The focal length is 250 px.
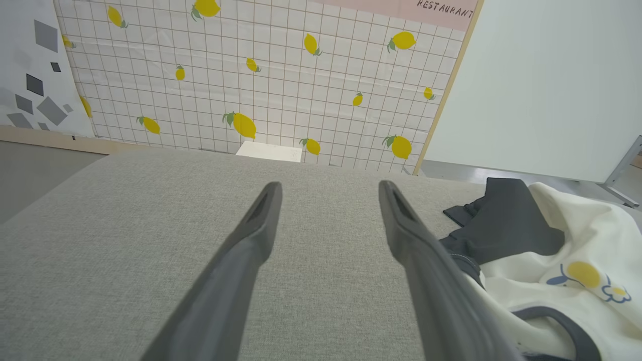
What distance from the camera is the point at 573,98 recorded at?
38.43 inches

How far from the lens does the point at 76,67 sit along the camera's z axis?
0.75 meters

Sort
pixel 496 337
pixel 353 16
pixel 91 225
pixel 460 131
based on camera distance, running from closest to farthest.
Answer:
1. pixel 496 337
2. pixel 91 225
3. pixel 353 16
4. pixel 460 131

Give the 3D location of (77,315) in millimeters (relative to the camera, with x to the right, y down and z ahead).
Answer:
(-181, 109, 175)

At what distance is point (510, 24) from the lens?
0.84 meters

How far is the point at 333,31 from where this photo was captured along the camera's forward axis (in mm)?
708

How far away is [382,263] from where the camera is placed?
0.811ft

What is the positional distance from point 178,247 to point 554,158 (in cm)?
152.6

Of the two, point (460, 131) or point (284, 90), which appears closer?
point (284, 90)

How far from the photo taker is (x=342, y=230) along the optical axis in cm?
28.0

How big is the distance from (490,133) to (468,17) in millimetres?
552

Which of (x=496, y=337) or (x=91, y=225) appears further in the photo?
(x=91, y=225)

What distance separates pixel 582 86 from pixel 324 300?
1.37 m

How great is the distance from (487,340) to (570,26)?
1297mm

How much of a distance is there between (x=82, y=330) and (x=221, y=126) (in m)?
0.76

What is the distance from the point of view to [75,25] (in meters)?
0.69

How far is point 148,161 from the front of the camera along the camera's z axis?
1.194ft

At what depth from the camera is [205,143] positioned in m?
0.89

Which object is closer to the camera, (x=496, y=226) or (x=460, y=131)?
(x=496, y=226)

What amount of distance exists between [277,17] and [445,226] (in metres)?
0.69

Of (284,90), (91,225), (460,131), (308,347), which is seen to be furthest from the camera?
(460,131)

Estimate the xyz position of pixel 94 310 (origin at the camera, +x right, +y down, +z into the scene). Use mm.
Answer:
(-171, 107, 179)

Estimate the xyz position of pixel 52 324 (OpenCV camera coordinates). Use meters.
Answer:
(-0.195, 0.113, 0.167)
